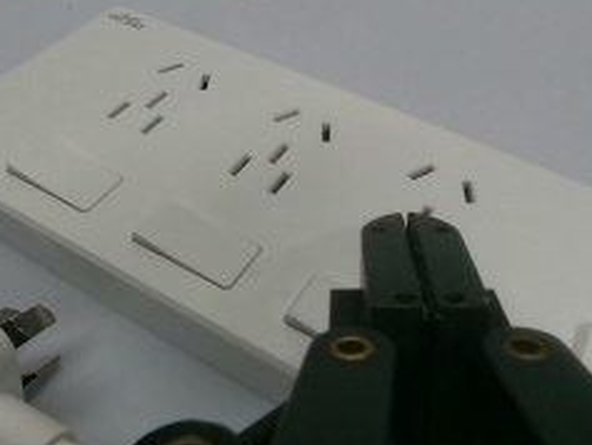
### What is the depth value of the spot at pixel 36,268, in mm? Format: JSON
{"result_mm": 162}

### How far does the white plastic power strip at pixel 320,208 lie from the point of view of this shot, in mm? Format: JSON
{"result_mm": 140}

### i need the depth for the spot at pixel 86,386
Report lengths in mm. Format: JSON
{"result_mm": 140}

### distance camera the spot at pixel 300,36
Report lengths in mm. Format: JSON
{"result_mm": 232}

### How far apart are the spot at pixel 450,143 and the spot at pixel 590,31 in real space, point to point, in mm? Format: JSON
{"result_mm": 131}

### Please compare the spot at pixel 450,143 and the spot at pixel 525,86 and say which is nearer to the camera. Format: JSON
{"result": "spot at pixel 450,143"}

